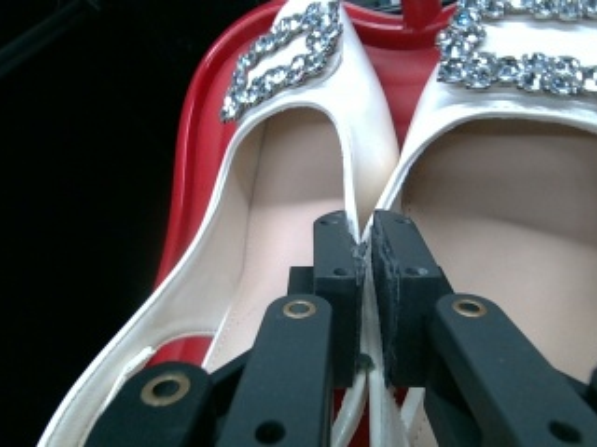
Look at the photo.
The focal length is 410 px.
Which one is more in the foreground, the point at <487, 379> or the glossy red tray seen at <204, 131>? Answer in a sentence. Comparing the point at <487, 379> and the glossy red tray seen at <204, 131>, the smaller distance from the camera belongs to the point at <487, 379>.
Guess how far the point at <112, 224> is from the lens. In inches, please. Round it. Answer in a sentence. Along the camera's viewing axis, the point at <112, 224> is 47 inches out.
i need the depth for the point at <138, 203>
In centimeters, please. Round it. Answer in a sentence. In this image, the depth of the point at <138, 203> is roughly 126 centimeters.
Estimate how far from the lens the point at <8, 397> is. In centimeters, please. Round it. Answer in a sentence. Seen from the camera, the point at <8, 397> lies at a depth of 104 centimeters.
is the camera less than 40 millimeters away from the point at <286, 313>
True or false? False
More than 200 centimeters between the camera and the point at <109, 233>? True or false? False
